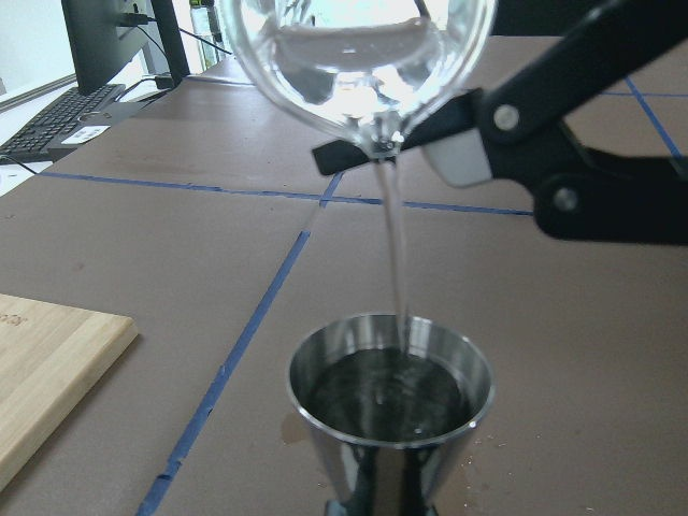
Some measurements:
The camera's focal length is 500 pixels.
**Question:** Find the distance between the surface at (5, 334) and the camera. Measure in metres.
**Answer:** The estimated depth of the surface at (5, 334) from the camera is 0.380 metres.

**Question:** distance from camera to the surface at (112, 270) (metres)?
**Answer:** The image puts the surface at (112, 270) at a depth of 0.475 metres.

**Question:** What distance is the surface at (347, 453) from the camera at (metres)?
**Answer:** The range from the camera to the surface at (347, 453) is 0.169 metres.

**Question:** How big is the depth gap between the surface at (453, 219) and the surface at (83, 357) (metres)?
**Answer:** Along the optical axis, the surface at (453, 219) is offset behind the surface at (83, 357) by 0.159 metres.

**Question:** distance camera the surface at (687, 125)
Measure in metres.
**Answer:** Measured from the camera, the surface at (687, 125) is 0.679 metres away.

